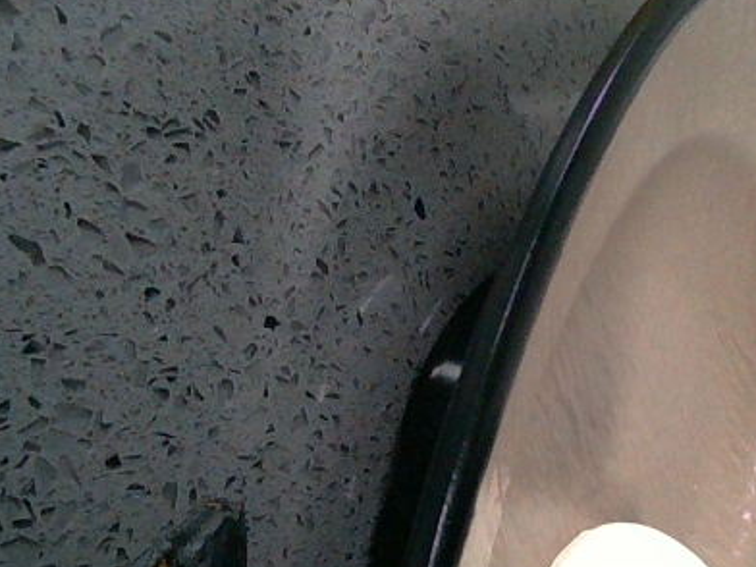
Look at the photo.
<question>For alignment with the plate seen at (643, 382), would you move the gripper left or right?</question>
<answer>From what I can see, right.</answer>
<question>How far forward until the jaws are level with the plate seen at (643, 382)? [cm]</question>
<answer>Approximately 8.9 centimetres.</answer>
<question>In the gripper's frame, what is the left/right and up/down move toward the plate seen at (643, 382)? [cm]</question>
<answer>It's 3.3 centimetres right and 3.4 centimetres down in the gripper's frame.</answer>
